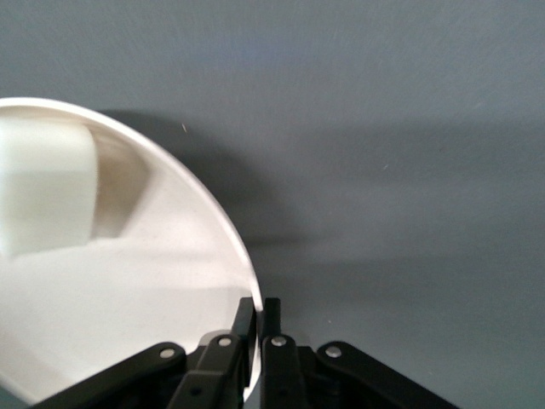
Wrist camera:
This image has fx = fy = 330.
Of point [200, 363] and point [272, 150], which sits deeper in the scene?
Point [272, 150]
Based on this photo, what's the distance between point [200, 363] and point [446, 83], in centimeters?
16.7 cm
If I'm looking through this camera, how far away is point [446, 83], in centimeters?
16.4 cm
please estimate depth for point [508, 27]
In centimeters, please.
15.4 cm
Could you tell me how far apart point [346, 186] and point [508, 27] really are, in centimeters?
10.6 cm
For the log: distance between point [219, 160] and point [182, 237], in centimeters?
5.2 cm
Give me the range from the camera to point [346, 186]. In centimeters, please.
18.5 cm
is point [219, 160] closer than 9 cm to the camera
Nope
